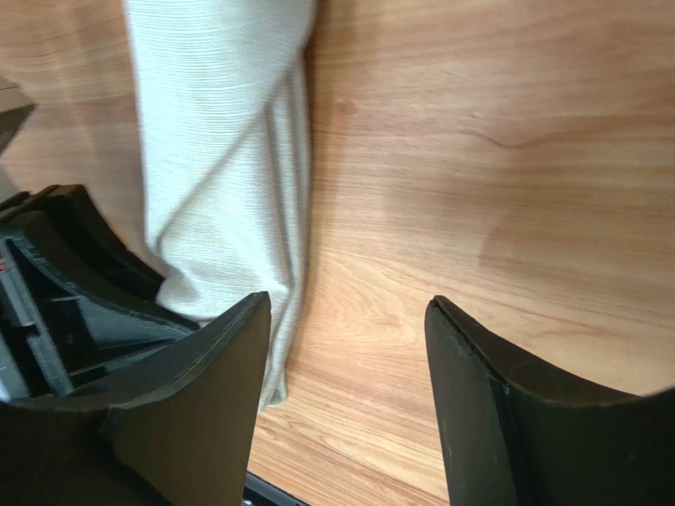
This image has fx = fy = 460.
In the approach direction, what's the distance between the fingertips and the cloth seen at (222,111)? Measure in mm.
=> 69 mm
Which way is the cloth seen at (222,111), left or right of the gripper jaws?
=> left
